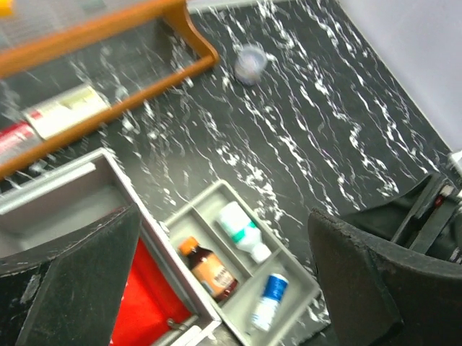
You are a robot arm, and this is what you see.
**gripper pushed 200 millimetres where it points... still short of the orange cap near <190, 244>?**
No

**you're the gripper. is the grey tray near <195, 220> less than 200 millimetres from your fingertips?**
No

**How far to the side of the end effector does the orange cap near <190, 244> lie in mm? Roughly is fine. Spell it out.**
Left by fifty-one millimetres

